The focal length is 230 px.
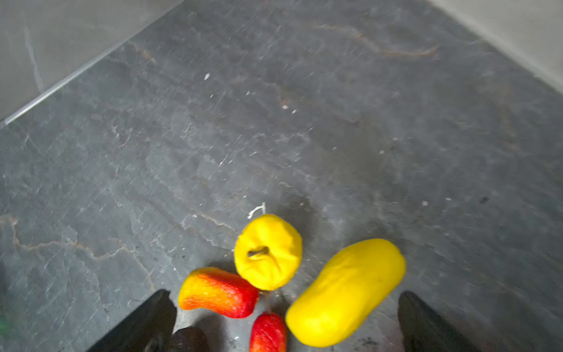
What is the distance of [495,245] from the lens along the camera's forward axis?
0.240m

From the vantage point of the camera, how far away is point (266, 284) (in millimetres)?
210

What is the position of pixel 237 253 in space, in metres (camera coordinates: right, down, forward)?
(-0.041, 0.068, 0.219)

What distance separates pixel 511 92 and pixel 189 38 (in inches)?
18.09

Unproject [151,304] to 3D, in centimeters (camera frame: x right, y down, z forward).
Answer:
(-4.6, 4.3, 8.5)

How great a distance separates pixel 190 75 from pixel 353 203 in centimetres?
29.0

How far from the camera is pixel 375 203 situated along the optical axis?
0.265 m

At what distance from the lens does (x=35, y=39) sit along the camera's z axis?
0.370m

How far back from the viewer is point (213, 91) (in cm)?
33.1

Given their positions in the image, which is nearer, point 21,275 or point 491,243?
point 491,243

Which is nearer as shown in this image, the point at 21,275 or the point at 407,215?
the point at 407,215

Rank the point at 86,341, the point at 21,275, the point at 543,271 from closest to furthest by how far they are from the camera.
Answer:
1. the point at 543,271
2. the point at 86,341
3. the point at 21,275

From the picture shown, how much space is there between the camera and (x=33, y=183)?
0.333 metres

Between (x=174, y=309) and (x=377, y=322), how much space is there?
0.714 ft

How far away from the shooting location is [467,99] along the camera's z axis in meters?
0.283

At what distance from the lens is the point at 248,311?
233 mm
